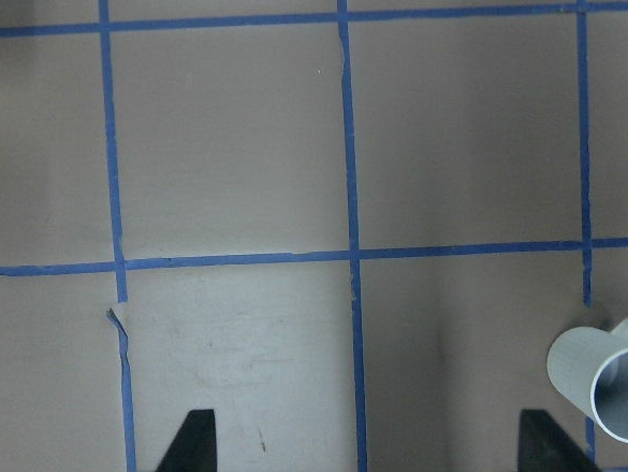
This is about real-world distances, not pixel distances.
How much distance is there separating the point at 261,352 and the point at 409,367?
0.502 ft

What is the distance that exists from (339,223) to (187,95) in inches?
8.06

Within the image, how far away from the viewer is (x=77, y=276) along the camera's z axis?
52.5 centimetres

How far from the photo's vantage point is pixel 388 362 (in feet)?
1.665

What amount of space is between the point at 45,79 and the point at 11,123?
5.8 centimetres

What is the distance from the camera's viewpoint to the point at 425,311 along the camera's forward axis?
19.89 inches

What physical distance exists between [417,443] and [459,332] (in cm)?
12.2

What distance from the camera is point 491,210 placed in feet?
1.644

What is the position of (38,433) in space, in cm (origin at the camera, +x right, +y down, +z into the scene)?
(-29.2, 20.9, 52.9)

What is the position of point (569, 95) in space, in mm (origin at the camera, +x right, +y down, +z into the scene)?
(257, -141, 496)

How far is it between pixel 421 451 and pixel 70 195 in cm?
44.9

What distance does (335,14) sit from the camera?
0.509 m

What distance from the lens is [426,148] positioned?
50.4 centimetres

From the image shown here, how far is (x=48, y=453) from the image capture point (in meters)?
0.528

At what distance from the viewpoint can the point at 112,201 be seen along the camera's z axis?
1.715 feet

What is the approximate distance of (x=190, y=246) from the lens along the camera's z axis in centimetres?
51.9

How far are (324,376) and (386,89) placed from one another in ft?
0.985

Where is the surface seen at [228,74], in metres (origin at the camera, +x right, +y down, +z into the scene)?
(-0.088, -0.165, 0.515)
